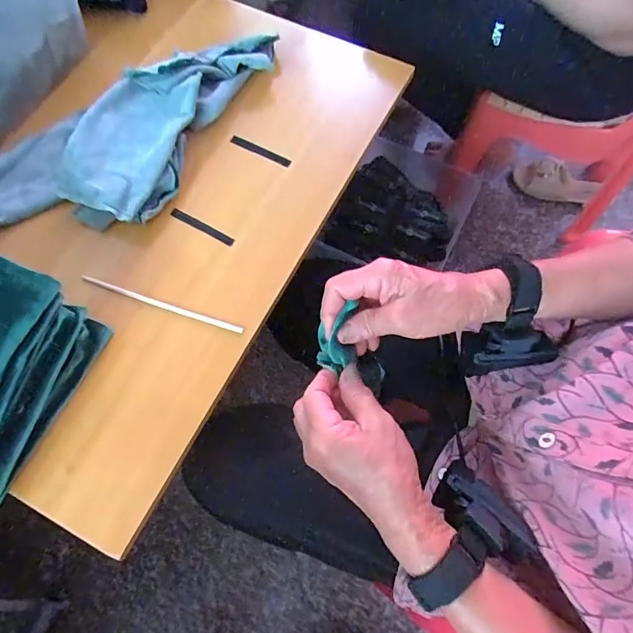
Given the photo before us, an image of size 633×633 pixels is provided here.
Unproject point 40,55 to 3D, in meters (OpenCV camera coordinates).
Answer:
(-0.308, -0.291, 0.489)

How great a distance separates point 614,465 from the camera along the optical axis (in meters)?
0.268

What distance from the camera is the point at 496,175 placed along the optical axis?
1.054 meters

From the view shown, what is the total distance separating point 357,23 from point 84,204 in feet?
1.804

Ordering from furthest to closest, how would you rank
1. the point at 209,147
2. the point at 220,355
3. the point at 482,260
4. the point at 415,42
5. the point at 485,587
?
the point at 482,260
the point at 415,42
the point at 209,147
the point at 220,355
the point at 485,587

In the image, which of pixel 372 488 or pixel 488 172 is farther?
pixel 488 172

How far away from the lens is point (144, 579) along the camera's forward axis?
0.759m

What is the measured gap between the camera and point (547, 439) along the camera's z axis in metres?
0.321

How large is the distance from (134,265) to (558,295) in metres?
0.390

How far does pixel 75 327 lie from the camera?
14.54 inches

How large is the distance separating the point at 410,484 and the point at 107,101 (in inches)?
18.59

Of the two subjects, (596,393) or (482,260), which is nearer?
(596,393)

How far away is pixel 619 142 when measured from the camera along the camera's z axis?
726 millimetres

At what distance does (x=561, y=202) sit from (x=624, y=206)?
0.529 feet

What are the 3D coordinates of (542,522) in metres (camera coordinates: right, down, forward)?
(0.160, 0.146, 0.310)

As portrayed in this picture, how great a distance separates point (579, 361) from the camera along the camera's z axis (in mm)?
351

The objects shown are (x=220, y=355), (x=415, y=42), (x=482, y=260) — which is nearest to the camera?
(x=220, y=355)

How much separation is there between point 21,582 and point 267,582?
0.394 meters

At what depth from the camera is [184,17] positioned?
614 millimetres

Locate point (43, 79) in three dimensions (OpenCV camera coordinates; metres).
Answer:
(-0.311, -0.269, 0.497)

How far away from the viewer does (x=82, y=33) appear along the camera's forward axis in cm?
51.8

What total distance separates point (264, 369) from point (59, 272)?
0.274m

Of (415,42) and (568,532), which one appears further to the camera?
(415,42)
